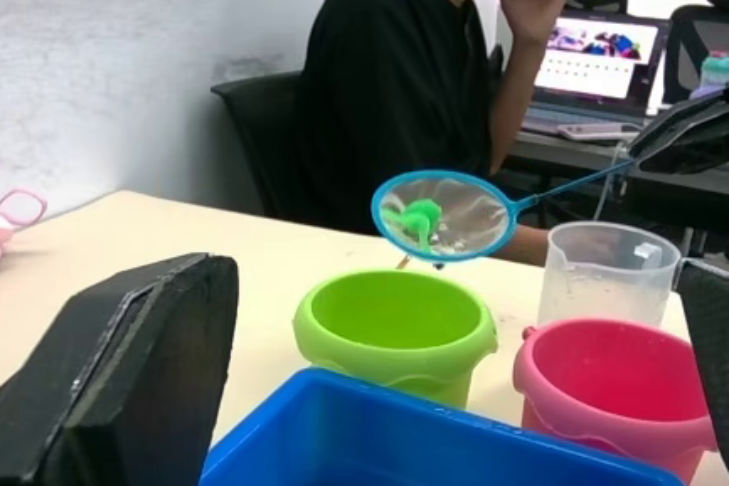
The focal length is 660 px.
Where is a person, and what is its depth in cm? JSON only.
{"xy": [411, 76], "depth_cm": 86.5}
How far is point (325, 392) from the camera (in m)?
0.326
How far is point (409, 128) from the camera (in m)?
0.871
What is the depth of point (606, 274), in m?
0.392
